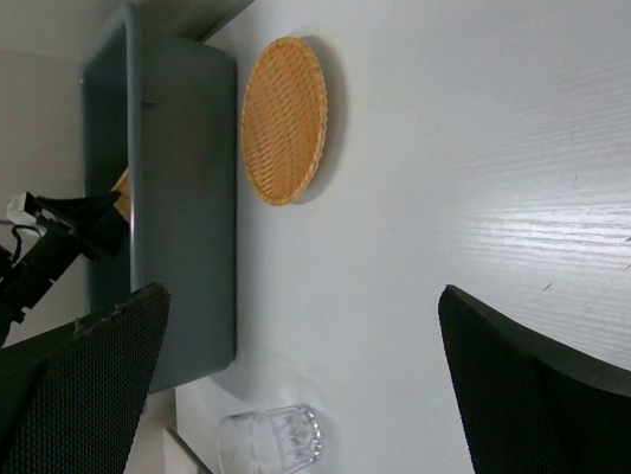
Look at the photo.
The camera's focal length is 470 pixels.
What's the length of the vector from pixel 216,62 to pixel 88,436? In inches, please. 22.5 inches
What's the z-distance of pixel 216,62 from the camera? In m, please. 0.598 meters
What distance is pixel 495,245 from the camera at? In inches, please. 12.4 inches
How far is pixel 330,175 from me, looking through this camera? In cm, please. 46.3 centimeters
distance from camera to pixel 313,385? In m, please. 0.509 meters
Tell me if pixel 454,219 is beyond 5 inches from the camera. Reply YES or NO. YES
